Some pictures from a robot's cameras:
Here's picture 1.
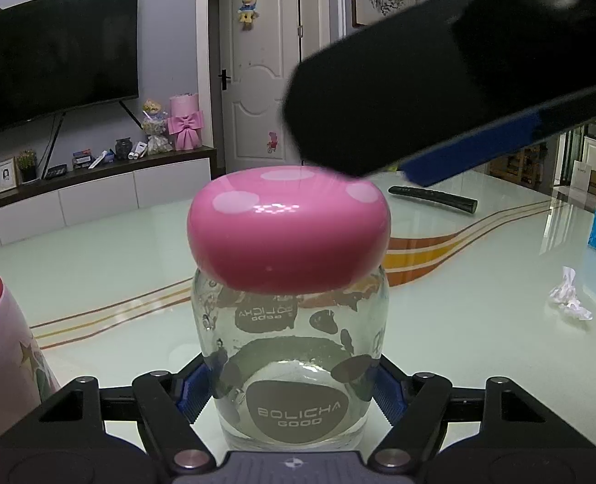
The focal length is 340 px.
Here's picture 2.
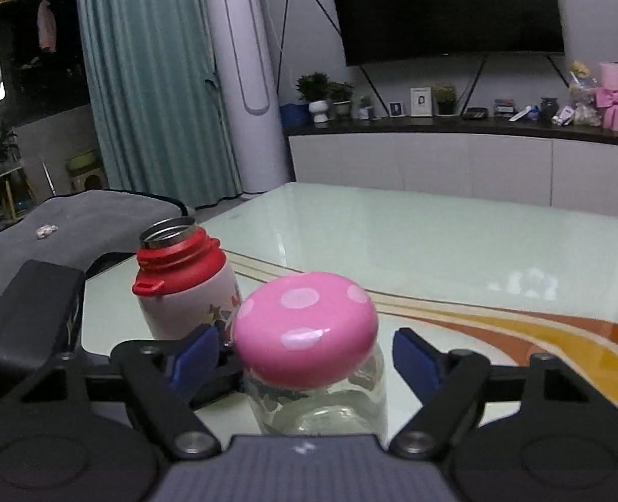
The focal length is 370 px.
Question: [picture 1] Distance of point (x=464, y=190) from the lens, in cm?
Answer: 69.4 cm

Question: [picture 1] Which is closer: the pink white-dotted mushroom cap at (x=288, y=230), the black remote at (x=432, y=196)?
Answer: The pink white-dotted mushroom cap

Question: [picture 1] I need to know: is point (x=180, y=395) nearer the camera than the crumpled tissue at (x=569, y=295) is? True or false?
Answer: True

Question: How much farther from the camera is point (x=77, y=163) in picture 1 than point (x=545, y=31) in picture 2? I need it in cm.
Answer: 28.9 cm

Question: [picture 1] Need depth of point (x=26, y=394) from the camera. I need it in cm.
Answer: 8.6 cm

